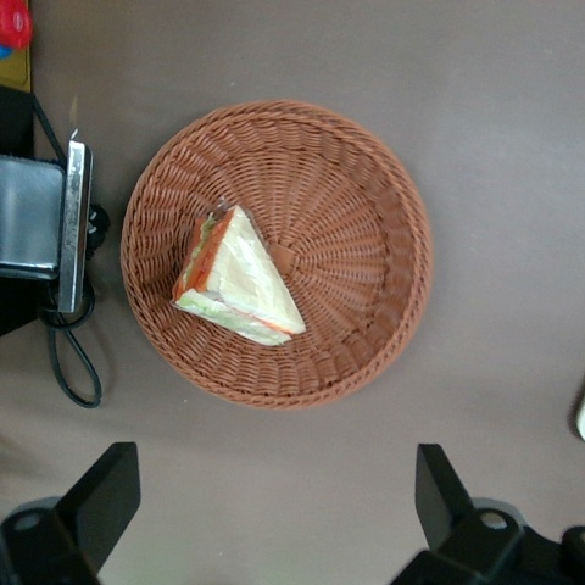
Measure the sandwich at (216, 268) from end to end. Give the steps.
Physical span ≈ 12.1 cm
Edge pixels: (195, 228), (254, 341)
Span in the image = sqrt((254 - 195)^2 + (341 - 228)^2) = 127 px
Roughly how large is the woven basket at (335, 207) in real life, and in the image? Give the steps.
Physical span ≈ 28.9 cm
Edge pixels: (122, 254), (430, 254)
Span in the image = 430 - 122 = 308 px
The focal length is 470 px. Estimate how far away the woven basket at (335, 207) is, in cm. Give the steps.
Depth = focal length * physical span / span in the image = 470 * 28.9 / 308 = 44.1 cm
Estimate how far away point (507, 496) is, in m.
0.56
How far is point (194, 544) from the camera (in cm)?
59.2
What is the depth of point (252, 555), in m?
0.59
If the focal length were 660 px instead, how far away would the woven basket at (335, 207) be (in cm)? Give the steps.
Depth = focal length * physical span / span in the image = 660 * 28.9 / 308 = 61.9 cm
